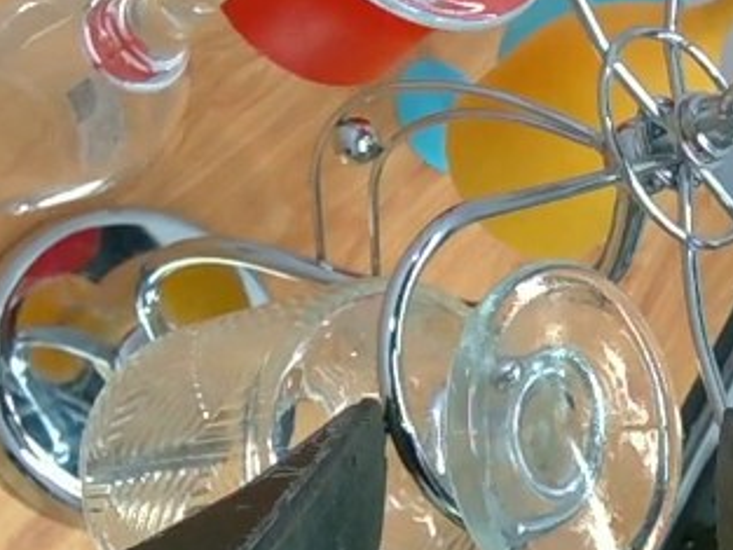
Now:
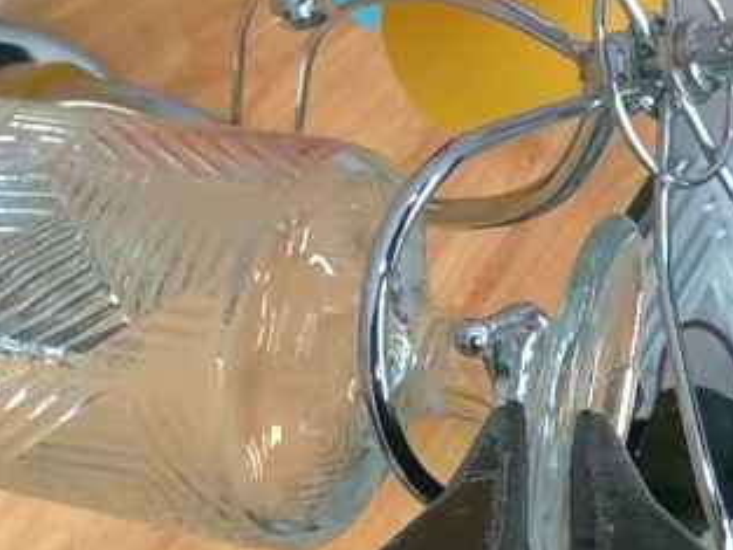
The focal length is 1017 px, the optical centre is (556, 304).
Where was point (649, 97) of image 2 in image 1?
[666, 170]
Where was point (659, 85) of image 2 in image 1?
[673, 158]
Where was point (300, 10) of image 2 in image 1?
[359, 146]
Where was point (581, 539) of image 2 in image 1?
on the gripper
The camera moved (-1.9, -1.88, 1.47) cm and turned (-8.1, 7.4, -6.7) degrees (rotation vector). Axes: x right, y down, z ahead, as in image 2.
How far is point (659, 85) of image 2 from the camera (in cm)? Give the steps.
In image 1: (673, 158)
Lens distortion: small
Without the rotation = (673, 158) rotated by (8.1, -7.4, 6.7) degrees = (568, 17)
Shift in x = 568 - 659 = -91 px
Pixels from centre = 568 - 556 = 12 px
Depth = (focal length · move right - pixels from centre · move ahead) / shift = (1017 · (-1.9) - 12 · 1.47) / (-91) = (-1932.3 - 17.64) / (-91) = -1949.94 / (-91) = 21.4 cm
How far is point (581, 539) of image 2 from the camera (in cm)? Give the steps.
In image 1: it moves with the camera, so can't triangulate
Depth by eye ≈ 9.5 cm
